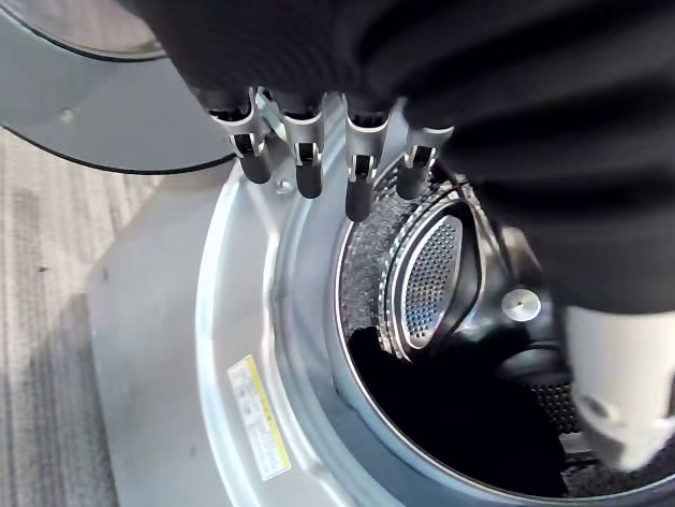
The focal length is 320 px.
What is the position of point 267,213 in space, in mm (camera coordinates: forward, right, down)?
(237, -50, -29)

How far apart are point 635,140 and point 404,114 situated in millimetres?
46

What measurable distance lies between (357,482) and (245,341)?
4.44 inches

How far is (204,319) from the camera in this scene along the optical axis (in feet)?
0.80

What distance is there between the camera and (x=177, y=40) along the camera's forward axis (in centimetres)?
6.6

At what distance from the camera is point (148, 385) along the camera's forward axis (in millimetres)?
270

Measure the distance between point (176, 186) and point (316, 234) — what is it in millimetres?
146

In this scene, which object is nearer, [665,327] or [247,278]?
[665,327]

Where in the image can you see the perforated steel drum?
(424, 276)

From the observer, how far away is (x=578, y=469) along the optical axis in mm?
243

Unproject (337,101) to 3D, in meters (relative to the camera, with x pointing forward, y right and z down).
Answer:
(0.218, 0.000, -0.100)

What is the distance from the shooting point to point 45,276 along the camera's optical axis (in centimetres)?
42.3

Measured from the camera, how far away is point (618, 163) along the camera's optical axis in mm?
66

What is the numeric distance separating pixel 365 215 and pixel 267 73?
0.359ft

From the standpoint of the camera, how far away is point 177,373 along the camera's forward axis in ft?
0.81

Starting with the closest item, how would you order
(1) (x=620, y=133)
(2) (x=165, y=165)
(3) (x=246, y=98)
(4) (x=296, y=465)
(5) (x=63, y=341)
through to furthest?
(1) (x=620, y=133), (3) (x=246, y=98), (4) (x=296, y=465), (2) (x=165, y=165), (5) (x=63, y=341)

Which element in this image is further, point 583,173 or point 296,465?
point 296,465

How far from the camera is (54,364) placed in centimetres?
37.0
